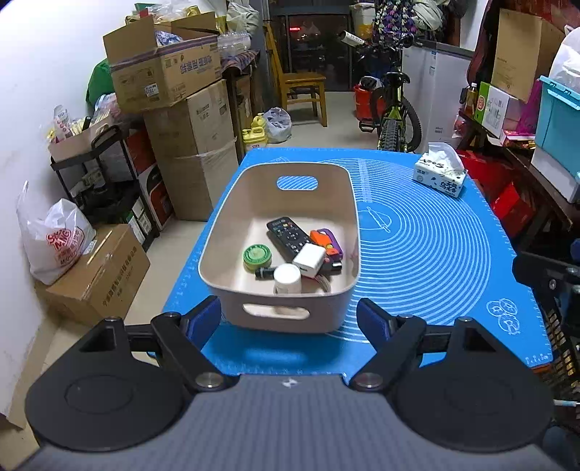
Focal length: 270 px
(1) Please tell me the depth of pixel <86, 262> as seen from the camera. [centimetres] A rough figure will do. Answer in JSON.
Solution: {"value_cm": 82}
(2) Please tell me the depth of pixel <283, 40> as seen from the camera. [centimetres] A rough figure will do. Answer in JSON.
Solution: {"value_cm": 252}
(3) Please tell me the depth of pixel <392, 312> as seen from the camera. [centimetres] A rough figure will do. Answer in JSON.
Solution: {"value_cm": 39}
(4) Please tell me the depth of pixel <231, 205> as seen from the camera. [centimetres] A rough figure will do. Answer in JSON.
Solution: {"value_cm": 45}
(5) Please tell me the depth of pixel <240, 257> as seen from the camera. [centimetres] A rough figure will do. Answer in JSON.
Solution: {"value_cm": 48}
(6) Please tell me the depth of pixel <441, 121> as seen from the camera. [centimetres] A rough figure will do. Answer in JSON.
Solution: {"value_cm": 138}
